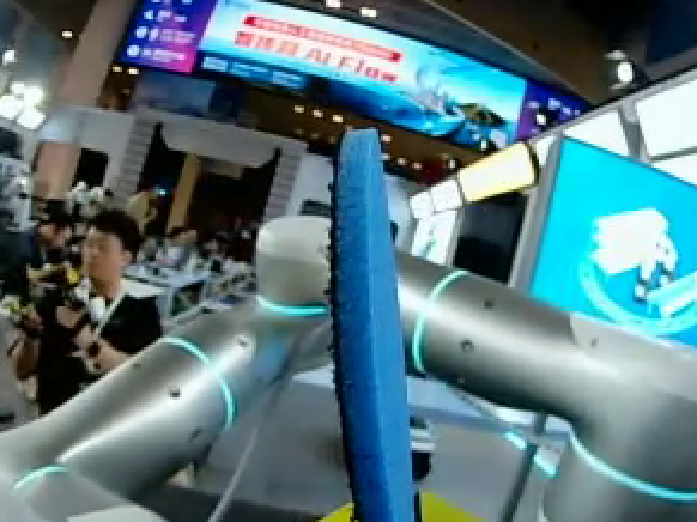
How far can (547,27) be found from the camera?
523.9 cm

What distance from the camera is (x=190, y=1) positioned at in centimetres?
651.1

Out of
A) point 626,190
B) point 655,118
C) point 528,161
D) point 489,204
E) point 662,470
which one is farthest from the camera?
point 489,204

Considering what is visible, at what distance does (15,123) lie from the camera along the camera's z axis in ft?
19.696

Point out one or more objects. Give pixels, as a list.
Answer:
- insole (370, 384)

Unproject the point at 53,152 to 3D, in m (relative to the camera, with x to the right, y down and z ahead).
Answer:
(-4.351, -1.651, 6.444)

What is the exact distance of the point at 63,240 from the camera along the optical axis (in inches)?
120.04

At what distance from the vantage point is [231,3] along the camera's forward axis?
6.497 meters

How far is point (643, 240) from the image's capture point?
140.5cm

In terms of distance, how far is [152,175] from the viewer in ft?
22.464

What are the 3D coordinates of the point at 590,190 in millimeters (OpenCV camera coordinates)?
(741, -230, 1434)

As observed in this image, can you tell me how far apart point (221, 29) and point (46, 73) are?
2819 millimetres

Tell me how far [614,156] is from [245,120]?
624.3 cm

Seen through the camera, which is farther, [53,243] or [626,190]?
[53,243]

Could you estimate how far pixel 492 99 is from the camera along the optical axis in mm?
6514

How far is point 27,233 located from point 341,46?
203.72 inches

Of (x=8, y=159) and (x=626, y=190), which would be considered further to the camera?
(x=8, y=159)

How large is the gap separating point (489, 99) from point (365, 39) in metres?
1.890
